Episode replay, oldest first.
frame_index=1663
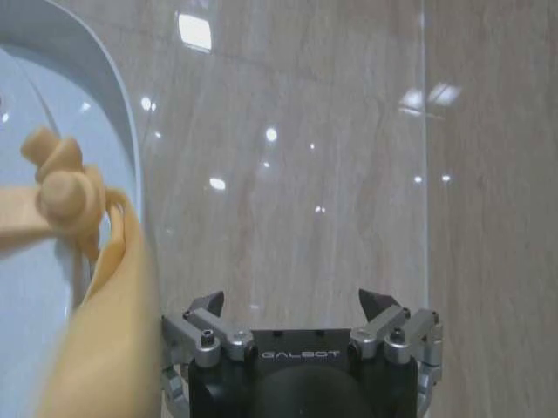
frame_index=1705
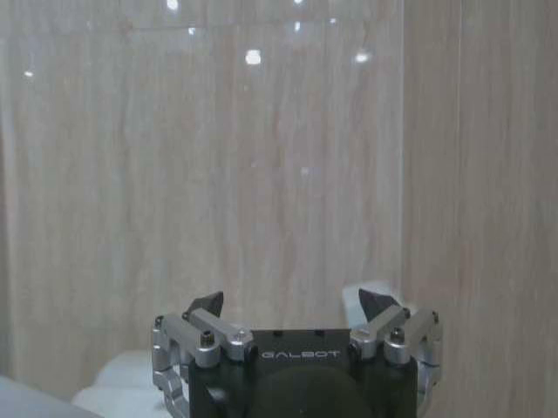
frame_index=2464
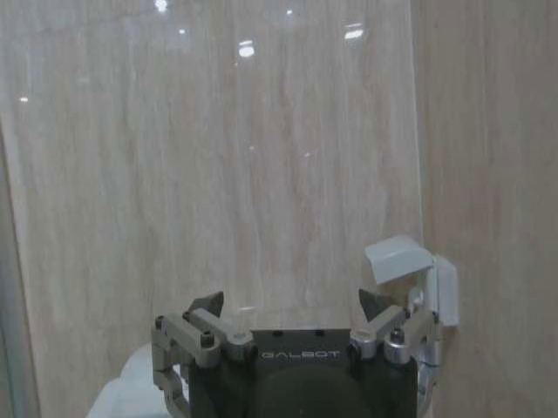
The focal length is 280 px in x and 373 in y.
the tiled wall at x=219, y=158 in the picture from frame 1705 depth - 0.707 meters
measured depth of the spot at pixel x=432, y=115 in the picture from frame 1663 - 0.689 meters
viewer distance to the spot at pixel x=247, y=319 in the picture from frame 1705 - 0.725 meters
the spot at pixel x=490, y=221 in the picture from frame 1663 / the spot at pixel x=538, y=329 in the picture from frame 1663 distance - 0.154 meters
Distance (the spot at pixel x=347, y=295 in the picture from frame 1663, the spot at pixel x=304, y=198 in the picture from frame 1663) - 0.179 meters
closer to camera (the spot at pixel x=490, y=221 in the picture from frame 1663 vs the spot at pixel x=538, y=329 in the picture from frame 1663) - The spot at pixel x=538, y=329 in the picture from frame 1663
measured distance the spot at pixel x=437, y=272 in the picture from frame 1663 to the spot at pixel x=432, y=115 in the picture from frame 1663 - 0.288 meters
